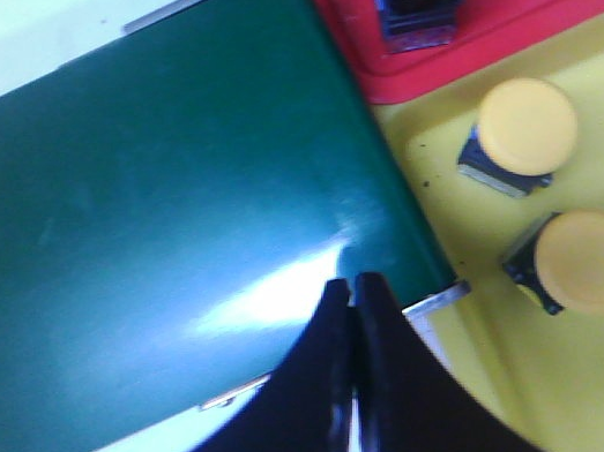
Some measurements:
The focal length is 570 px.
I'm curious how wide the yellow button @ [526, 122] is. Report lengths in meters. 0.036 m
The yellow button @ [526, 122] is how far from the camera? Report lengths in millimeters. 218 mm
